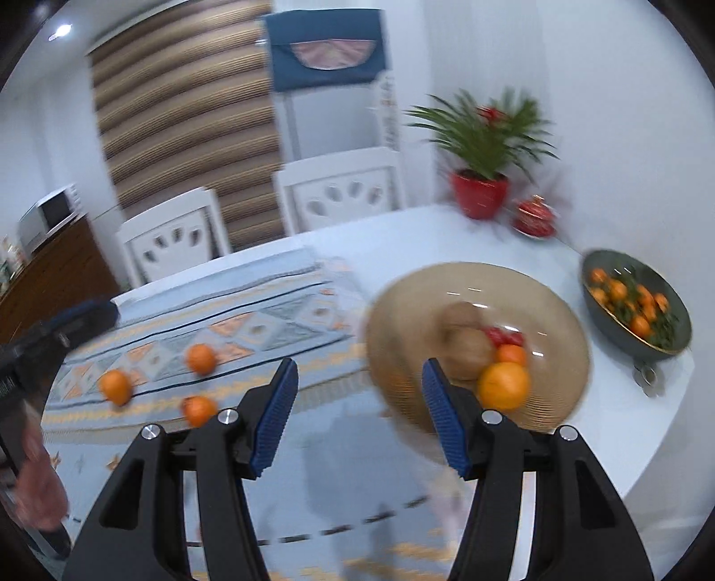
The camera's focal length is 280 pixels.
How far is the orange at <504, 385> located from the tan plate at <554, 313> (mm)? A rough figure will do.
141 mm
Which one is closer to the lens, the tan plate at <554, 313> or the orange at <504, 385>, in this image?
the orange
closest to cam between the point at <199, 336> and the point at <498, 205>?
the point at <199, 336>
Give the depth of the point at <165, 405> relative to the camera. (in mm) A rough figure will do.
300 mm
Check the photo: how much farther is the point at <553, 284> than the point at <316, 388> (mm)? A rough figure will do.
115 mm
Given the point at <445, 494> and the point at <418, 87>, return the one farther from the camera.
the point at <418, 87>
